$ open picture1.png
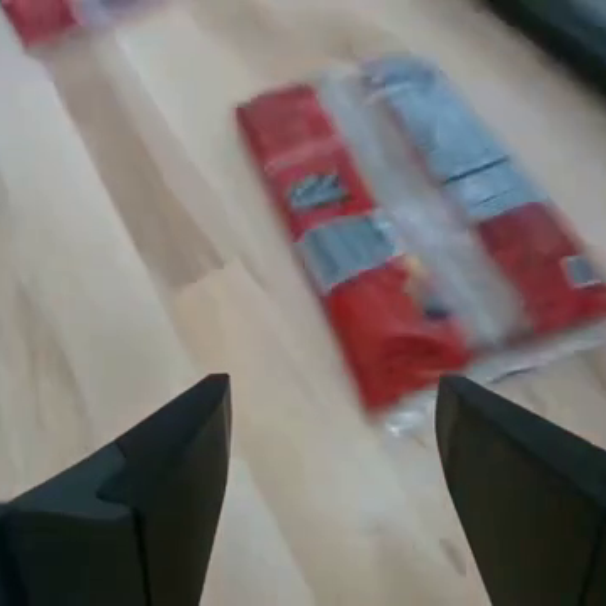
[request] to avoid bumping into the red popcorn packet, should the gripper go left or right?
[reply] left
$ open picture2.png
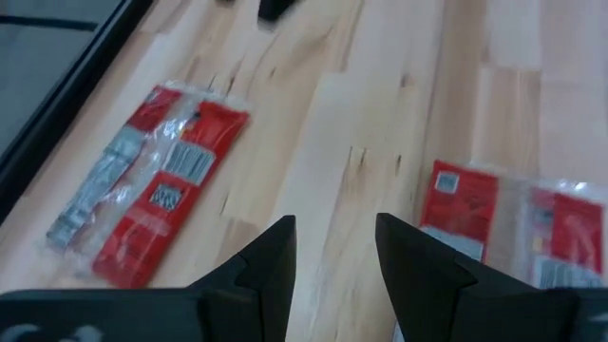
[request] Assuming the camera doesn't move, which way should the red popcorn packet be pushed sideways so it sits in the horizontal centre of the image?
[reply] right
